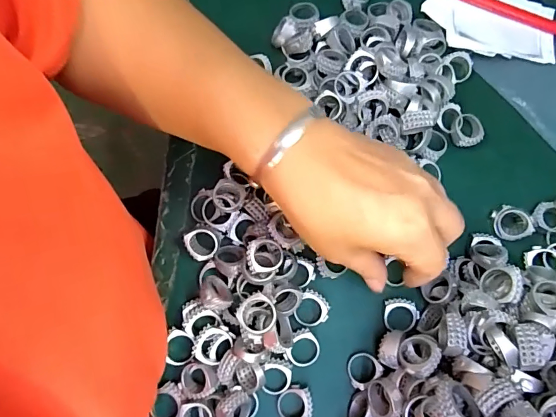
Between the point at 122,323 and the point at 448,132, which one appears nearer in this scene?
the point at 122,323

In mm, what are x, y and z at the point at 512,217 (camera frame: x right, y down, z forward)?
(175, 6, 303)

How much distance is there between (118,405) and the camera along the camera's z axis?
0.708ft

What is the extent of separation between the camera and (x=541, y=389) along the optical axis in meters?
0.218

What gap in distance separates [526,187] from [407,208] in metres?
0.166

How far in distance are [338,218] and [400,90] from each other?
13.6 cm

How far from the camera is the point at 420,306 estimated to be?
291 millimetres

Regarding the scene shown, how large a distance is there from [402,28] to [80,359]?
1.010 ft

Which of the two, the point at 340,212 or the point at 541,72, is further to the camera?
the point at 541,72

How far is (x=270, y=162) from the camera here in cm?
20.7

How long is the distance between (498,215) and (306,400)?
0.620ft

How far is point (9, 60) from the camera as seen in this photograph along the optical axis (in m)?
0.165

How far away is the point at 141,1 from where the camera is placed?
226 mm

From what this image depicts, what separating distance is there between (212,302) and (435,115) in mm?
207

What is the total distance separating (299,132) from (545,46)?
254mm

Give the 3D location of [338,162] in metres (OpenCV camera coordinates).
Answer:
(0.030, -0.023, 0.206)

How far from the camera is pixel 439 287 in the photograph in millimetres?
283

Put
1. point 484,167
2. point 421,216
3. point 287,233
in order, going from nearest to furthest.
point 421,216 < point 287,233 < point 484,167

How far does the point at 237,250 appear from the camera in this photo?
0.985 feet

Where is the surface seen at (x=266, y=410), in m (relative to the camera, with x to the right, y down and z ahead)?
(-0.008, 0.136, 0.278)

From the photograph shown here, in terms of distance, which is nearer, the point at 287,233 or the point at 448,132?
the point at 287,233

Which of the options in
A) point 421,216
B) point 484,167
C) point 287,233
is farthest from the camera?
point 484,167

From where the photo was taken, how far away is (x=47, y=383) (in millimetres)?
171
